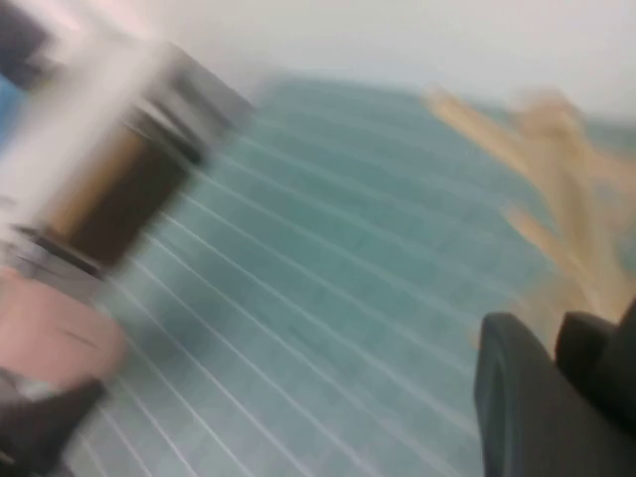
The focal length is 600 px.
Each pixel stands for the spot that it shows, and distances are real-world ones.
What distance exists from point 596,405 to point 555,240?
1.227 ft

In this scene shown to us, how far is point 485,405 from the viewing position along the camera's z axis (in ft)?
0.354

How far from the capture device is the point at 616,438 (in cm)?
7.4

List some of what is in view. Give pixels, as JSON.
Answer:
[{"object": "stand", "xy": [556, 170]}]

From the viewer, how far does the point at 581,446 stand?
7.0cm

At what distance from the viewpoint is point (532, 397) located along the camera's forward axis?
0.271ft

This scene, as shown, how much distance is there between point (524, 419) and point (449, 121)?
1.695ft

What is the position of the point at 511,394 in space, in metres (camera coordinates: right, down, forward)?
(0.028, 0.021, 0.084)

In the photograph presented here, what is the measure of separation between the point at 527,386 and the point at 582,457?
0.018 meters

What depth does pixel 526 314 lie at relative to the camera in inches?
17.16

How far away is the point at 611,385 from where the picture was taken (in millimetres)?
100

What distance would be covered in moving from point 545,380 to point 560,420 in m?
0.011

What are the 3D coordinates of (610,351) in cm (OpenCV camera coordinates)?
(5.0, 1.8, 10.0)

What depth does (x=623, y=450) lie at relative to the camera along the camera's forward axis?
0.070 m

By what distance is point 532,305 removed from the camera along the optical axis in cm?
43.6
